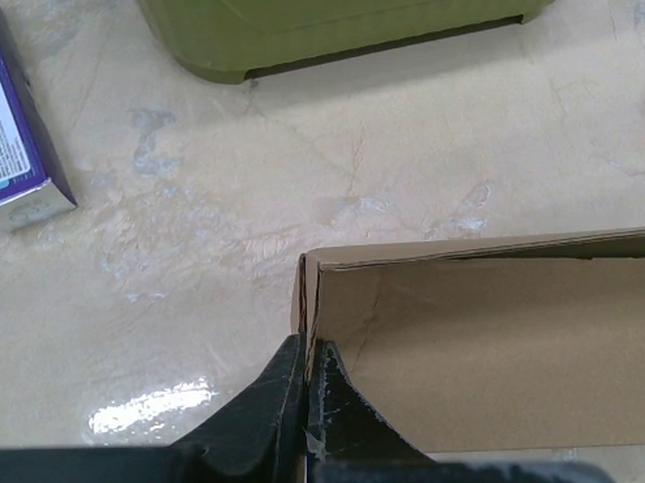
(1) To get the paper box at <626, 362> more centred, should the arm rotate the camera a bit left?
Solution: No
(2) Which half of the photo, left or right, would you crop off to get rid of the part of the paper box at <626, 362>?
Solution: Right
